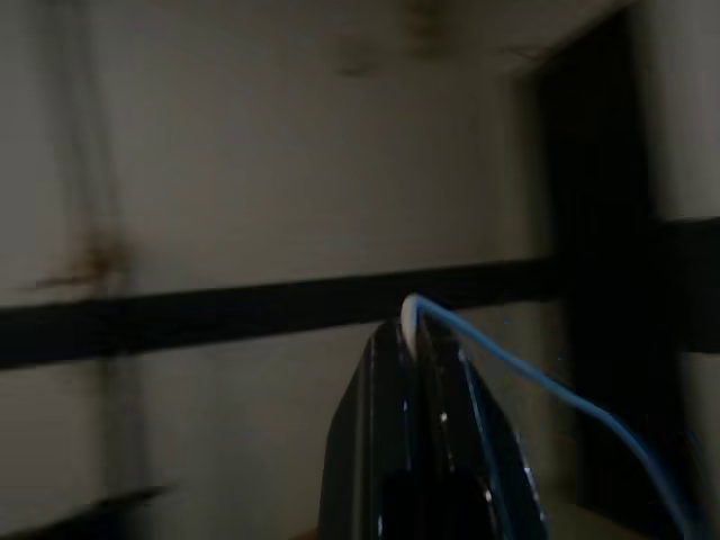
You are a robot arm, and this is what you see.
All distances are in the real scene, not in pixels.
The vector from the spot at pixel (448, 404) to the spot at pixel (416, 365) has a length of 0.5 inches.
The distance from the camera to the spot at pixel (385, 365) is 3.5 inches.
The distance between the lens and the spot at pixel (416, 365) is 3.4 inches.
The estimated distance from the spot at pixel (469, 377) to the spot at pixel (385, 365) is 0.7 inches.
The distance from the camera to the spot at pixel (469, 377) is 3.2 inches.
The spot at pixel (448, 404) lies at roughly 2.9 inches from the camera.
